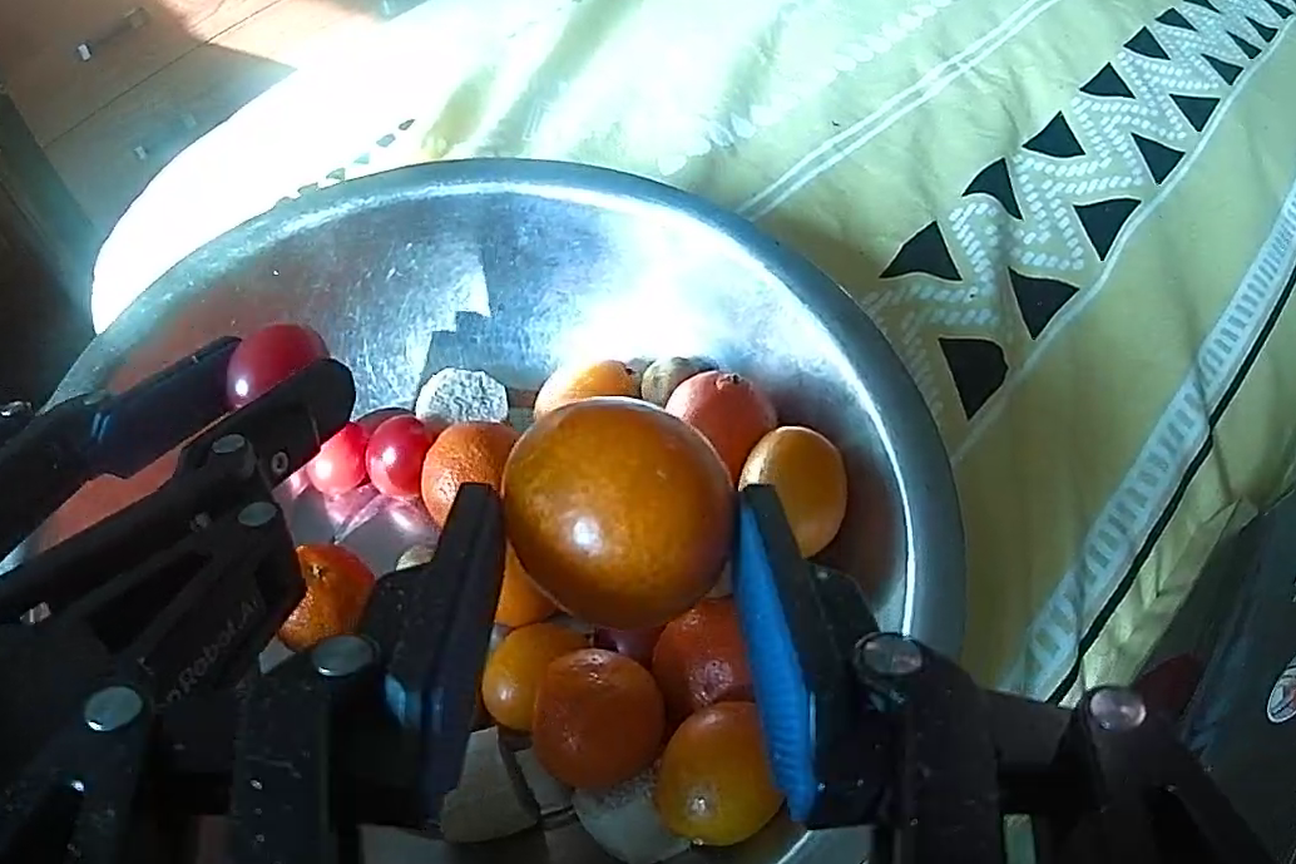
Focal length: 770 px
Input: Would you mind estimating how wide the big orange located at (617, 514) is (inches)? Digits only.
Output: 1.4
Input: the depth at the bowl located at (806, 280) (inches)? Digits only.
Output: 9.8
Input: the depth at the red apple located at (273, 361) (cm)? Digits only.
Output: 17.9
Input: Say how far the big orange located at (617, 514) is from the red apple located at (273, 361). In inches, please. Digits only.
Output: 4.4
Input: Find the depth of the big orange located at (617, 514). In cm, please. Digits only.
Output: 10.7
